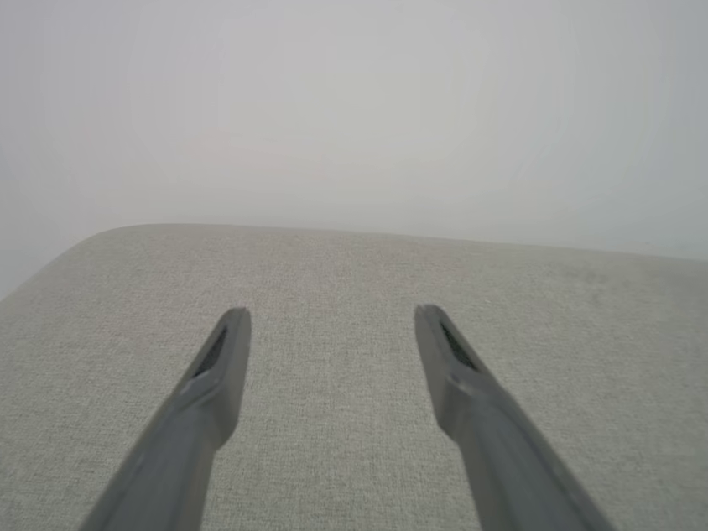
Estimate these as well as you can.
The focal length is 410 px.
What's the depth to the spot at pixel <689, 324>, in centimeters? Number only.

32

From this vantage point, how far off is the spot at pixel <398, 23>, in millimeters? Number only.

543

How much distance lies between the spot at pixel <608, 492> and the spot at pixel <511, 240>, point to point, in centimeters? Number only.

55

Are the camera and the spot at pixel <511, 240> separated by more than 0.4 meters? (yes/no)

Yes.

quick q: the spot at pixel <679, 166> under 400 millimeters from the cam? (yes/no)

No.

